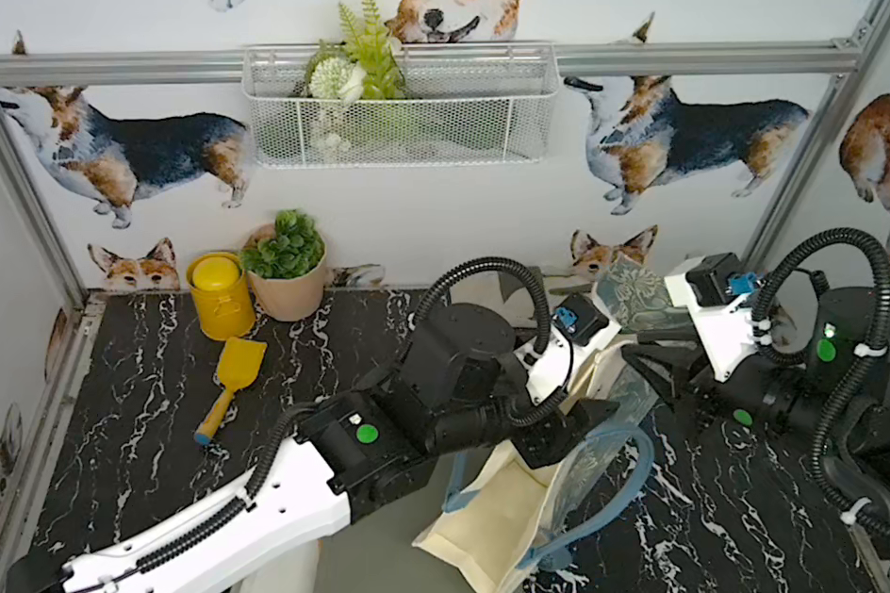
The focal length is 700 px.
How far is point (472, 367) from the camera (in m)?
0.489
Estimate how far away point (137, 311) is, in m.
1.214
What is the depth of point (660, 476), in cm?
100.3
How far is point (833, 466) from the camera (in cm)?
45.9
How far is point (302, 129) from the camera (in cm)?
88.6
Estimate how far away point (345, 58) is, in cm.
84.9
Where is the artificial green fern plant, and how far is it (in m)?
(354, 83), 0.831 m
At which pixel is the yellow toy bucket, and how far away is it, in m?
(225, 313), 1.111 m
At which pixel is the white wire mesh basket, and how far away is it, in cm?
(469, 104), 86.0 cm
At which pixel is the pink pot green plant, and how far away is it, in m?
(285, 260), 1.088 m
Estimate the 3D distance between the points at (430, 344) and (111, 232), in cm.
86.2
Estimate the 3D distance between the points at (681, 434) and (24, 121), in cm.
106.0
